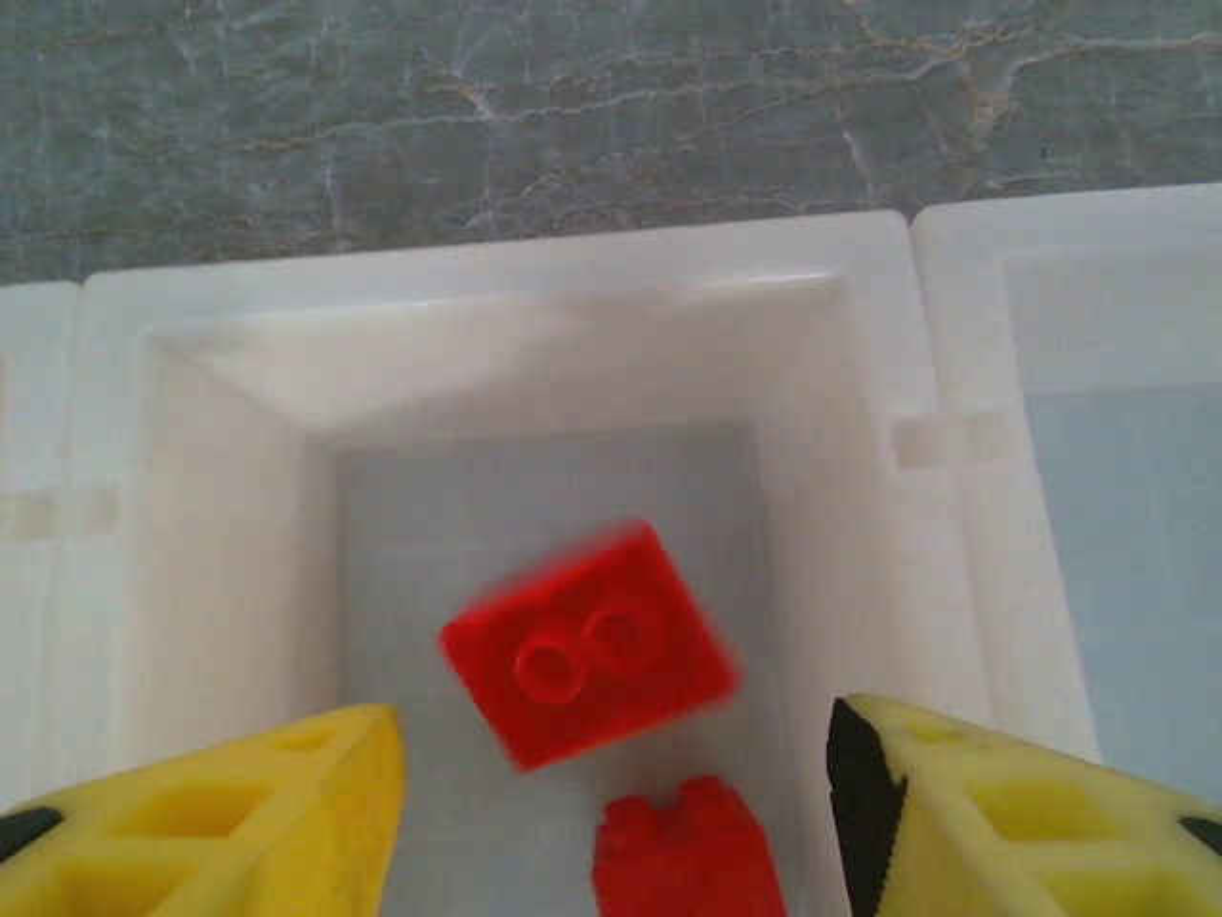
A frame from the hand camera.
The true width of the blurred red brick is 4.2 cm.
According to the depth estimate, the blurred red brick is 12.9 cm from the camera.
